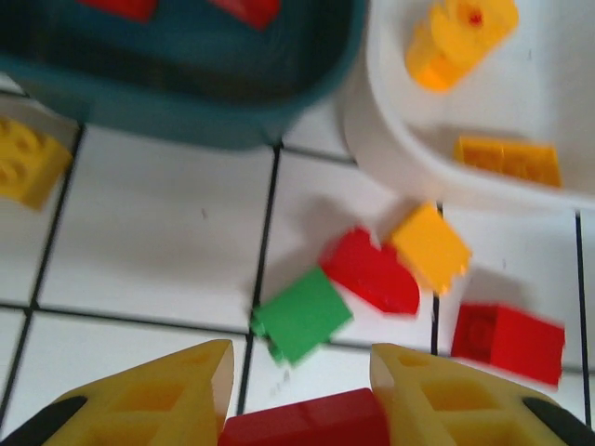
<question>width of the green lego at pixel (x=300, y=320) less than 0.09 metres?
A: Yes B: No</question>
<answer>A</answer>
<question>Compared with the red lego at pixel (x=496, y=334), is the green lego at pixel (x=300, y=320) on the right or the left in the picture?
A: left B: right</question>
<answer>A</answer>
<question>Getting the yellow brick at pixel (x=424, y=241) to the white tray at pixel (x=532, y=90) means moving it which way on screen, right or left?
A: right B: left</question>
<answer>A</answer>
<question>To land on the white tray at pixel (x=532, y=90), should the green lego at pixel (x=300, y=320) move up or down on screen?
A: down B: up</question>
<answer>B</answer>
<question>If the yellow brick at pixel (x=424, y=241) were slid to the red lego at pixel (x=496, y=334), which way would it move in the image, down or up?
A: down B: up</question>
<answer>A</answer>
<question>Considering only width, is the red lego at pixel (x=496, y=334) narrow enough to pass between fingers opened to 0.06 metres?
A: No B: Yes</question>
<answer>B</answer>
